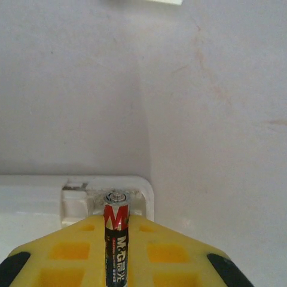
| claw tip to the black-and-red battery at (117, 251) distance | 0.012 m |
